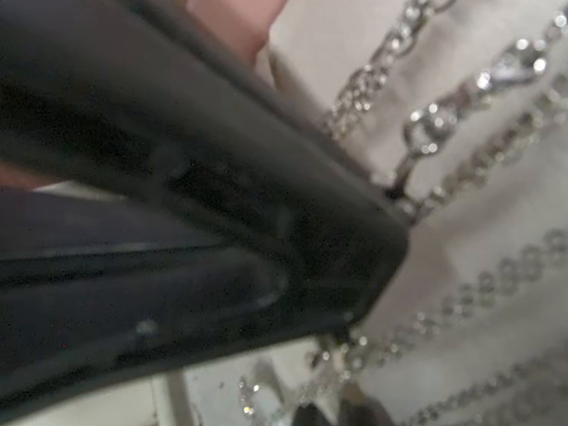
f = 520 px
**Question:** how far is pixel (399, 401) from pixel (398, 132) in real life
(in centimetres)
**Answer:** That's roughly 4.5 centimetres.

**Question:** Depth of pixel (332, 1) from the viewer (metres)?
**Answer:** It's roughly 0.093 metres from the lens.

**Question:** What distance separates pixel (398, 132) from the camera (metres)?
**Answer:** Maybe 0.087 metres.

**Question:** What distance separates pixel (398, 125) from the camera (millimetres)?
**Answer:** 86 millimetres from the camera.

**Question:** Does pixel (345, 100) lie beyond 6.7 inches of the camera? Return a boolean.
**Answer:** False

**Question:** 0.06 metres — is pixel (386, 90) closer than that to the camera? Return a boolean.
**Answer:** False

